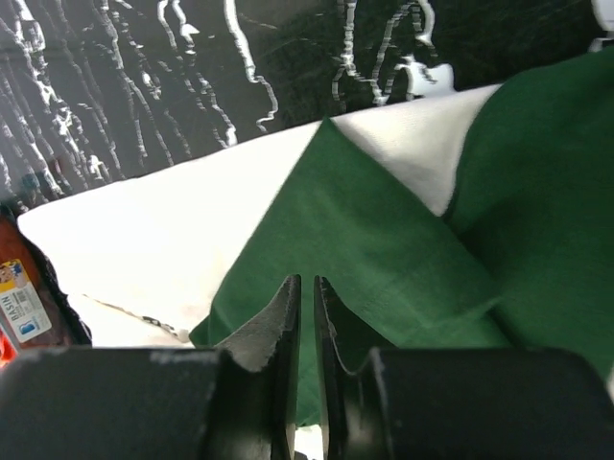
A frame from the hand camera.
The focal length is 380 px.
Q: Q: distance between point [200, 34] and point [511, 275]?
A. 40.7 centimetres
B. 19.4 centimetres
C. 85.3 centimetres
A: B.
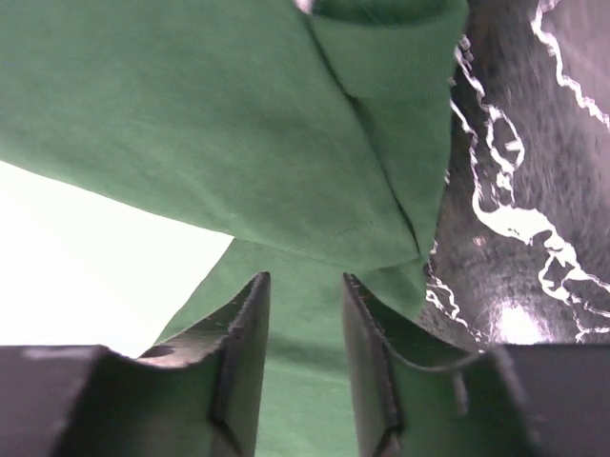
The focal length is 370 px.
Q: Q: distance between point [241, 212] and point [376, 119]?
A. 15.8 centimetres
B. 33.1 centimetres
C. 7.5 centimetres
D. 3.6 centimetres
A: C.
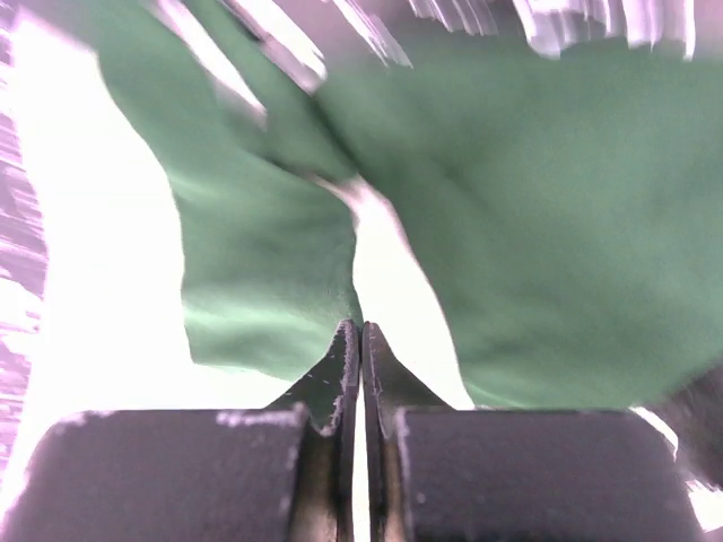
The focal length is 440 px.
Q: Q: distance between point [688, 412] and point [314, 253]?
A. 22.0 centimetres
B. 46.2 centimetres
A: A.
